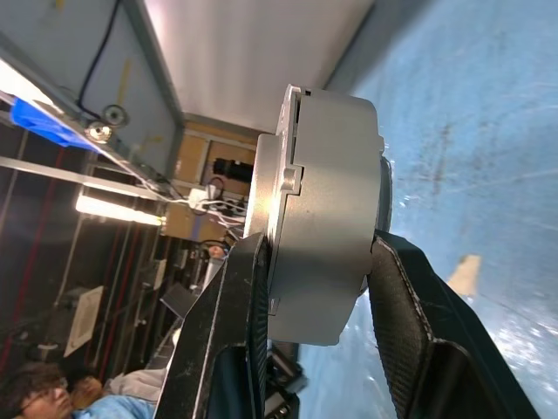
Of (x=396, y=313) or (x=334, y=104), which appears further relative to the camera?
(x=334, y=104)

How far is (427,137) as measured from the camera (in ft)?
0.93

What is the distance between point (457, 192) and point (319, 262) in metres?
0.18

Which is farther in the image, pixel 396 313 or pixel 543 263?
pixel 543 263

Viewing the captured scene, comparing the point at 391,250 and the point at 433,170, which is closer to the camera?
the point at 391,250

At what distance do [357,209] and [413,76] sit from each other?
304 mm

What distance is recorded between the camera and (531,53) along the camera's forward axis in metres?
0.20

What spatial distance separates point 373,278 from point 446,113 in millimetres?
225

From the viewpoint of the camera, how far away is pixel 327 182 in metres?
0.09

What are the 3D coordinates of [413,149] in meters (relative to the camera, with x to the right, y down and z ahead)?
(0.122, -0.054, 0.303)

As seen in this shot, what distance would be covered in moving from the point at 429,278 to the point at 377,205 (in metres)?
0.03

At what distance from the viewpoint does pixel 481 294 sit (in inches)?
7.30

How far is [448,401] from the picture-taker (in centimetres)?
6.1

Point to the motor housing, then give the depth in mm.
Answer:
(318,219), 90 mm

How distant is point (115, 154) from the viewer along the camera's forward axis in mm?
722

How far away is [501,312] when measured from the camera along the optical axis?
0.558 ft

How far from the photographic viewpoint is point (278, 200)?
0.294 feet

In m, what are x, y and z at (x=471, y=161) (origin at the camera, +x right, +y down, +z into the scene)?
(0.128, -0.032, 0.223)
